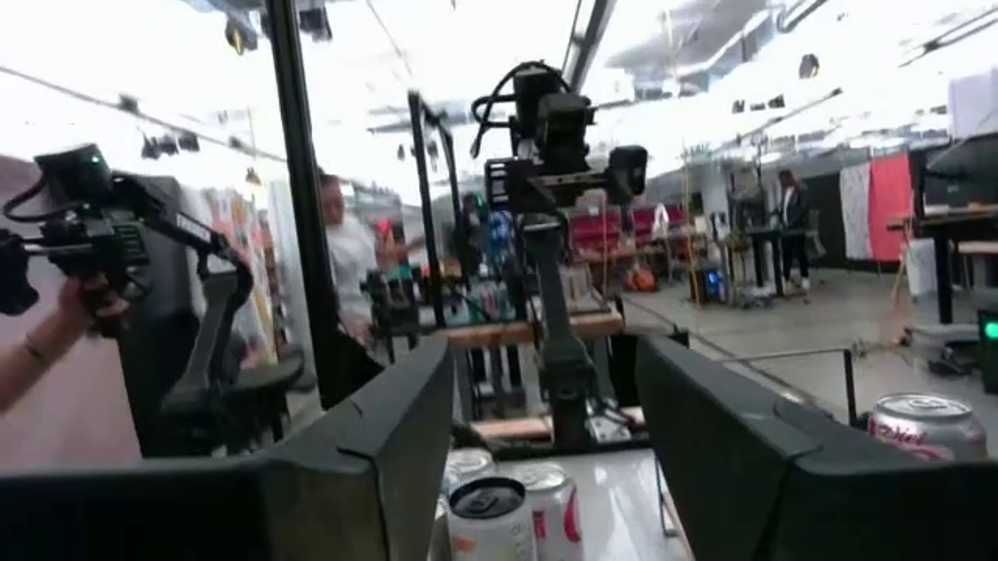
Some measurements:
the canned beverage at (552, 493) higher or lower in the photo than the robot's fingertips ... lower
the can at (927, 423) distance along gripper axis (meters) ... 0.20
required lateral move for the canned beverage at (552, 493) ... right
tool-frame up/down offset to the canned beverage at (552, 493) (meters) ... down: 0.25
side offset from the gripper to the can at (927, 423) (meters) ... right: 0.30
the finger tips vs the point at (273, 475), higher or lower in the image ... higher
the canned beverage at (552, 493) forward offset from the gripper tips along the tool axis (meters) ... 0.23
